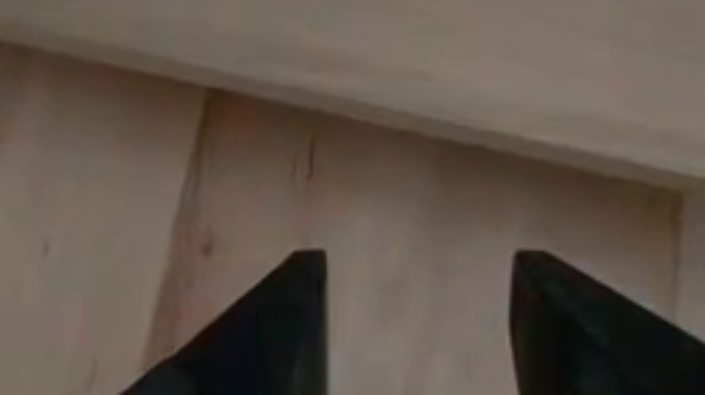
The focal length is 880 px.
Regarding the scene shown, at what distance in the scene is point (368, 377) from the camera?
0.229m

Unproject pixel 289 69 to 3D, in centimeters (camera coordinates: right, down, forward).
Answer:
(-1.4, -2.9, 19.6)

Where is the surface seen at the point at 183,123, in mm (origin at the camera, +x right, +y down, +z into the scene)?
(-45, -20, 237)

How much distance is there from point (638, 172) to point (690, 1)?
0.047 metres

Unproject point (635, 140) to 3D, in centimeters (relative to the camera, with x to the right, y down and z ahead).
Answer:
(6.7, -1.4, 20.7)

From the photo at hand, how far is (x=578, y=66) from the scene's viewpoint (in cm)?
20.9

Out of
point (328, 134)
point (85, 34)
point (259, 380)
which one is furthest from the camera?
point (328, 134)

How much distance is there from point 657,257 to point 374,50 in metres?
0.108

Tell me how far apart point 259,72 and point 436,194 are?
2.81 inches

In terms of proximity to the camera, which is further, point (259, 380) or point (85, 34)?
point (85, 34)

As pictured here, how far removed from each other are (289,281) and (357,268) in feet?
0.459

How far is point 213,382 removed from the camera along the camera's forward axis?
0.072m

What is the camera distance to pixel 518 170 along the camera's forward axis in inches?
9.86

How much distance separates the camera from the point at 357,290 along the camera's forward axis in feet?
0.768

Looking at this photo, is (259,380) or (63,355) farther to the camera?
(63,355)

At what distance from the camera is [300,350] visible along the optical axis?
80mm

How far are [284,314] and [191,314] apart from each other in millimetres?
143

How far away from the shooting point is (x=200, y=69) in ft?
0.636

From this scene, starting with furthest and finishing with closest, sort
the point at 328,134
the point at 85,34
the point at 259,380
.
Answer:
the point at 328,134
the point at 85,34
the point at 259,380

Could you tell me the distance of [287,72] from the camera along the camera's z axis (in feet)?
0.643

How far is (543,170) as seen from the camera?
252 millimetres

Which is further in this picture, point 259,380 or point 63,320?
point 63,320
